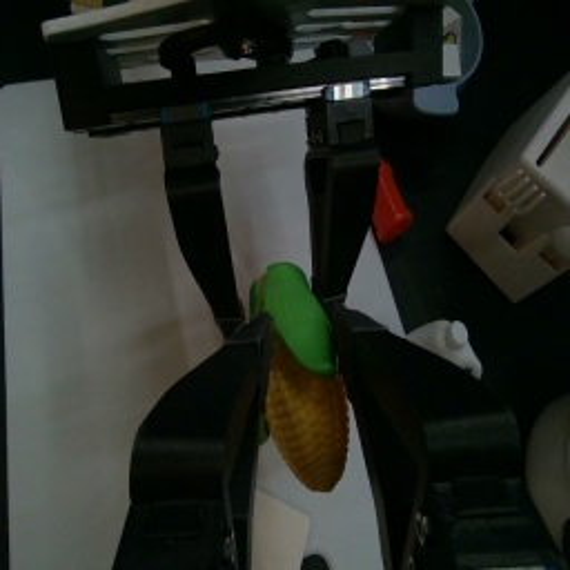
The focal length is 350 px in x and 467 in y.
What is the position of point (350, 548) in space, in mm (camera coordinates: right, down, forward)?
(43, 128, 226)

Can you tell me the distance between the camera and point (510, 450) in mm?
70

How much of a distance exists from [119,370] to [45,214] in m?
0.106

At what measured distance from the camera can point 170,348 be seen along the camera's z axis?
0.237 meters

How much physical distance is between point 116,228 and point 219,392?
207mm

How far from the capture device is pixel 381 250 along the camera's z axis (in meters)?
0.258

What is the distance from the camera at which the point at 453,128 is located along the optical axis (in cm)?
29.4

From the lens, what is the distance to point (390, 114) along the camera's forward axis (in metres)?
0.268

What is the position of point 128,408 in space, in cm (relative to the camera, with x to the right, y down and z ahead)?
(-10.0, 5.9, 22.3)

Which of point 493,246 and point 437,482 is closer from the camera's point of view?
point 437,482

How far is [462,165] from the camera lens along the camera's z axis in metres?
0.285

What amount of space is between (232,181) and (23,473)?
19.7cm

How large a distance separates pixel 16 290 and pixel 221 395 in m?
0.227

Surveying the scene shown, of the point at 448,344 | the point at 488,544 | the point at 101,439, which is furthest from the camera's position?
the point at 101,439

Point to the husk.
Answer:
[295,317]

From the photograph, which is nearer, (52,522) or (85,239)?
(52,522)

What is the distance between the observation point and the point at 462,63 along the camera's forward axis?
0.251 meters

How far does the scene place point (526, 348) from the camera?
0.826ft
